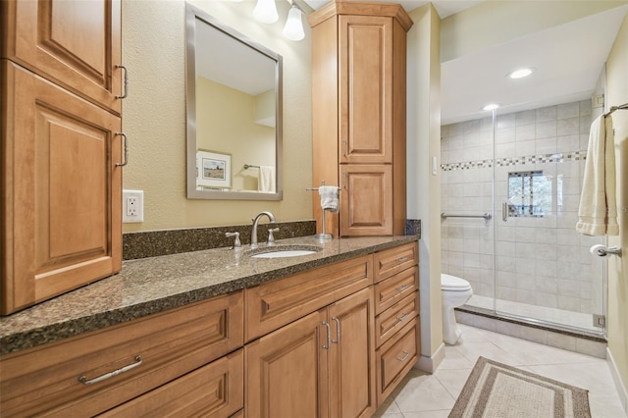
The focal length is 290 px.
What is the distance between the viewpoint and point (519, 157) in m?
3.02

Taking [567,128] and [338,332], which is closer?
[338,332]

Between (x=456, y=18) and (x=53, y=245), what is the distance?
254 centimetres

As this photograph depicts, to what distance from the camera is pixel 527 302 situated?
300 centimetres

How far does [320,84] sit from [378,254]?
1202 mm

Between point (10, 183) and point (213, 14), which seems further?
point (213, 14)

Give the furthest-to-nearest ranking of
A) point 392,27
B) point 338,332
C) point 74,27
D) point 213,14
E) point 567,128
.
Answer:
point 567,128, point 392,27, point 213,14, point 338,332, point 74,27

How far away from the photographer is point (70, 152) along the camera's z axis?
711 millimetres

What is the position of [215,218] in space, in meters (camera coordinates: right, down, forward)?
(-0.49, 0.05, 1.46)

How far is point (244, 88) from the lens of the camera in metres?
1.62

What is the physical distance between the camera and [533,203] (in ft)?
9.69

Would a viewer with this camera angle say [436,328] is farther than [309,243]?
Yes

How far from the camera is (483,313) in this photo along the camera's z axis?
2.67 meters

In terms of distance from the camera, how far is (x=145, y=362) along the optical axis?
637 millimetres

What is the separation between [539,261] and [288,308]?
10.0 ft

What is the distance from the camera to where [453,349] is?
227cm

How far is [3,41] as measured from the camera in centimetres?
55

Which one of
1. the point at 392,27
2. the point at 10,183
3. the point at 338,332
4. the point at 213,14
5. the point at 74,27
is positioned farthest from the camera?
the point at 392,27

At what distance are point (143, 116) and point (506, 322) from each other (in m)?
3.00

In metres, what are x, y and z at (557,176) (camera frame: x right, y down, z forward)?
(2.33, -0.31, 2.81)

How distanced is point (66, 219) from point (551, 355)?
9.68 ft

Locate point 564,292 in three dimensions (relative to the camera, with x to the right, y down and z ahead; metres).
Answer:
(2.39, 0.80, 2.81)

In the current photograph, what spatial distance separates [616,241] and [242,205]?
2256mm
